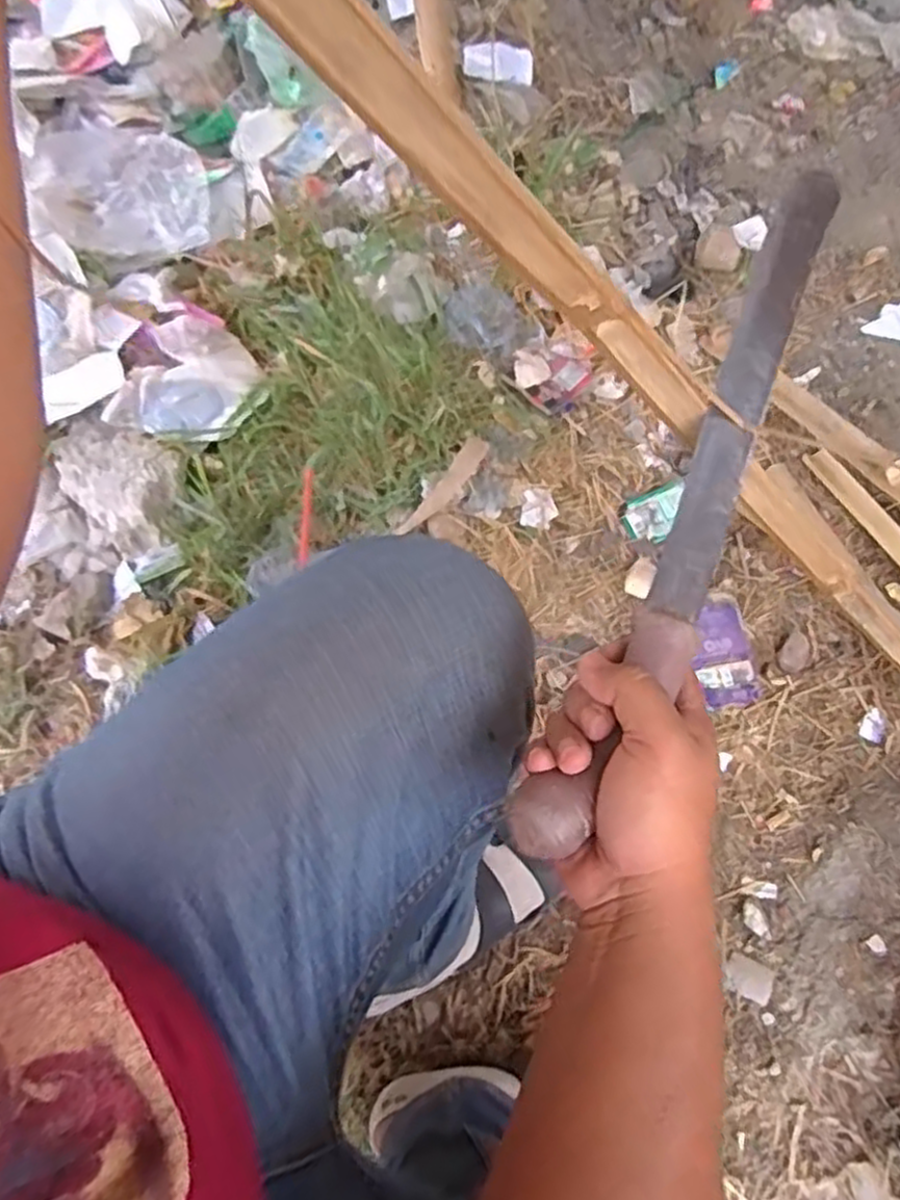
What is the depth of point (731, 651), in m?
0.846
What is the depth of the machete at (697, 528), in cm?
39.5
